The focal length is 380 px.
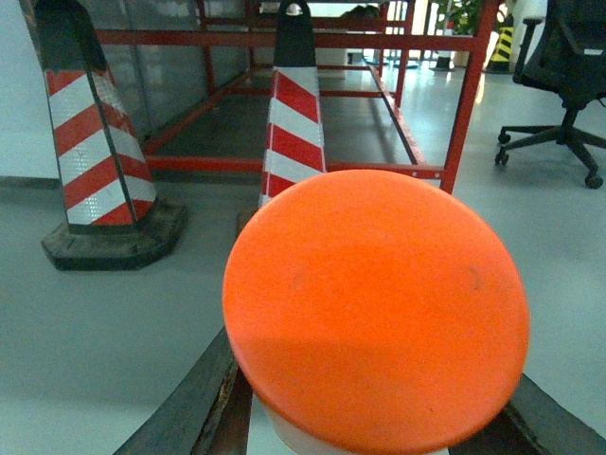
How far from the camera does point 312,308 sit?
0.061m

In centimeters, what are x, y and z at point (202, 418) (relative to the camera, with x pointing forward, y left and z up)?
(6.3, 1.8, -3.0)

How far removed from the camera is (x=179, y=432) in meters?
0.060

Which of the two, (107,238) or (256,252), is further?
(107,238)

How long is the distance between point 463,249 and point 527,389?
0.104 feet

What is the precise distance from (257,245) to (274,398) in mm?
24

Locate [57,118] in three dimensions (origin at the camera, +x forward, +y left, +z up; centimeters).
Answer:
(94.6, 62.7, 29.3)

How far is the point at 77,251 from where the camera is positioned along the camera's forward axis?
1.038 metres

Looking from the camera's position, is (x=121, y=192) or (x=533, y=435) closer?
(x=533, y=435)

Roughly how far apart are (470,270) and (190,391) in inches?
2.09

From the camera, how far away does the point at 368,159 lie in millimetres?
1834

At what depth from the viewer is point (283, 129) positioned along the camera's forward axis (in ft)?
3.240

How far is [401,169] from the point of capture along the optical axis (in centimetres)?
134.8

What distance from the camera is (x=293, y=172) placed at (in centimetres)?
103.4

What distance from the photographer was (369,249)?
0.061 meters

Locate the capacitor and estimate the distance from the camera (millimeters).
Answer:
[375, 312], 60 millimeters

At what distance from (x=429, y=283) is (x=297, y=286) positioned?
0.021 metres
